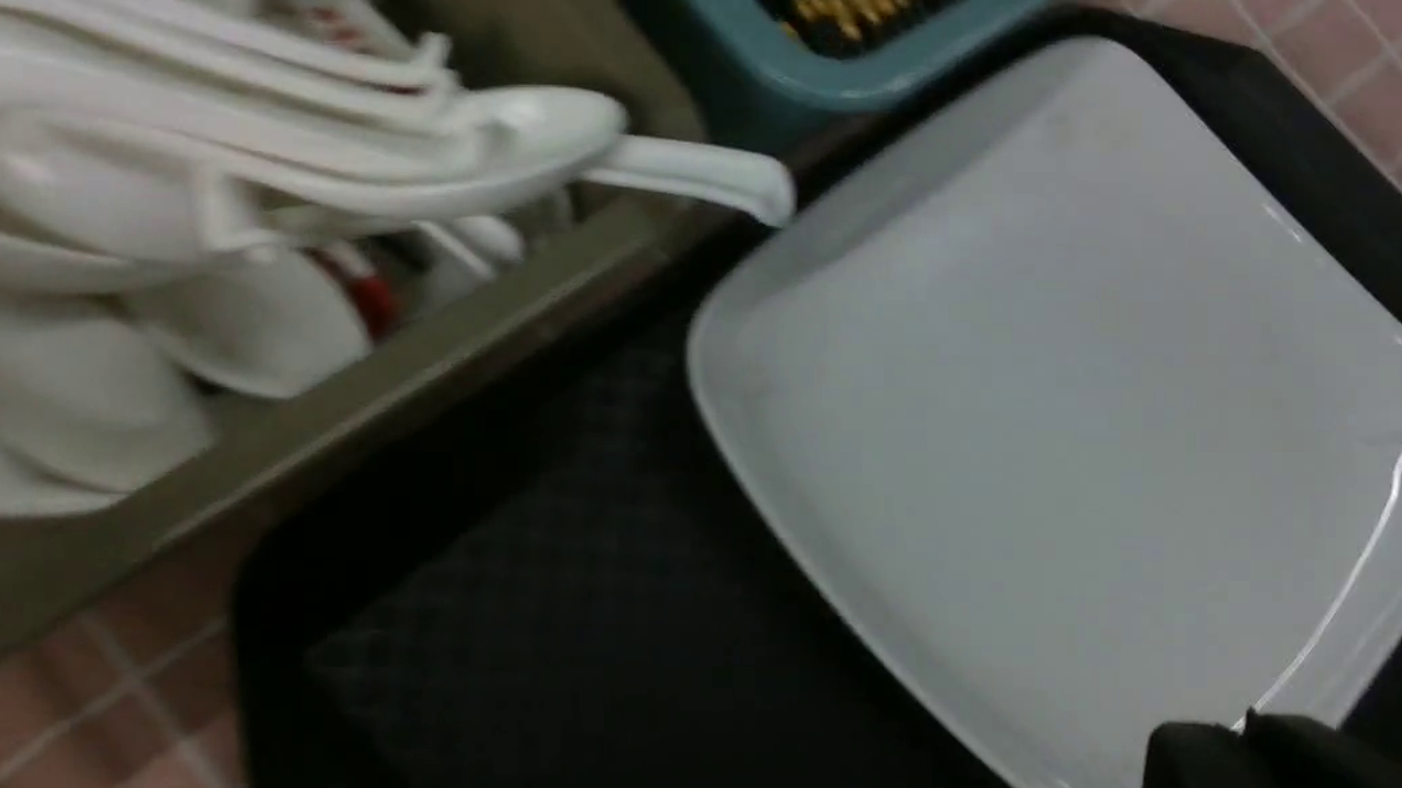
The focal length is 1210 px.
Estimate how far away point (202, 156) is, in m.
0.261
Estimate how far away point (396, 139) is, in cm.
27.0
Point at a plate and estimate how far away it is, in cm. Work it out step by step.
Location: (1114, 461)
Edge pixels: (839, 185), (1351, 706)
Size in the image = √((1351 - 839)² + (706 - 185)²) = 730 px
Actual size ≈ 23.7 cm
Distance = focal length × actual size / size in the image = 1210 × 23.7 / 730 = 39.3 cm
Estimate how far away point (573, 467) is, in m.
0.345
